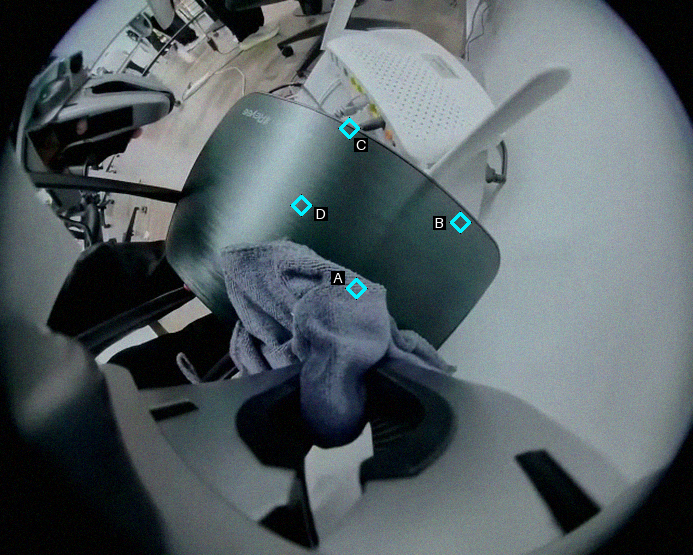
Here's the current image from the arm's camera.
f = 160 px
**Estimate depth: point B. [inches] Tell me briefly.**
3.5 inches from the camera.

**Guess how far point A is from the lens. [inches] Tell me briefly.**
Approximately 3.5 inches.

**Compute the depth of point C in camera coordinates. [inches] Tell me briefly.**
Looks like 3.2 inches.

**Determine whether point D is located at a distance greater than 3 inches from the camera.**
Yes.

